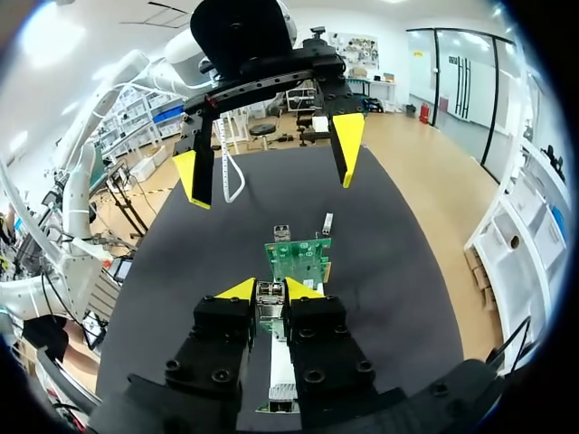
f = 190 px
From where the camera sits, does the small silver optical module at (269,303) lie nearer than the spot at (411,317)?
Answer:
Yes
